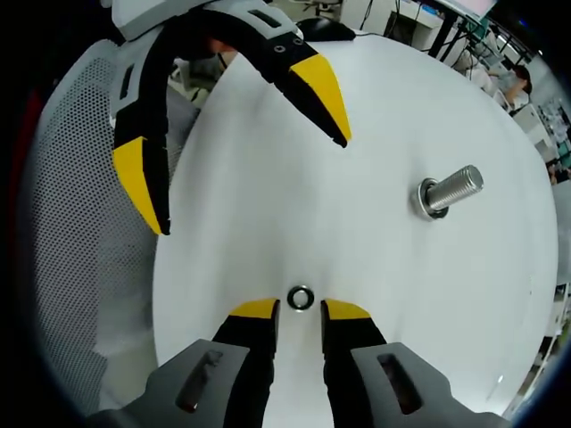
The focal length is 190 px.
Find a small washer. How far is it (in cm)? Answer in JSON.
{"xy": [301, 299], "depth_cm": 12.5}
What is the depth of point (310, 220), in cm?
13.7
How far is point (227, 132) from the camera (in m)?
0.157
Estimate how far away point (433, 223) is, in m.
0.134
